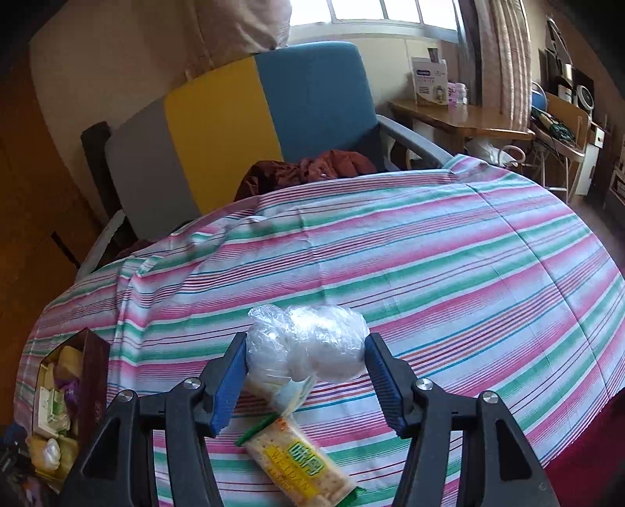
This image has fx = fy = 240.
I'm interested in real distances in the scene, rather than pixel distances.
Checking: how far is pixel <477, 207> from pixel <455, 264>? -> 6.1 inches.
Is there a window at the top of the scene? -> Yes, there is.
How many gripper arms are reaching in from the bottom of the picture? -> Two.
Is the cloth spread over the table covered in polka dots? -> No, it has stripes.
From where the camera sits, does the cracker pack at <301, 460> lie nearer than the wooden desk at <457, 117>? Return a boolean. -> True
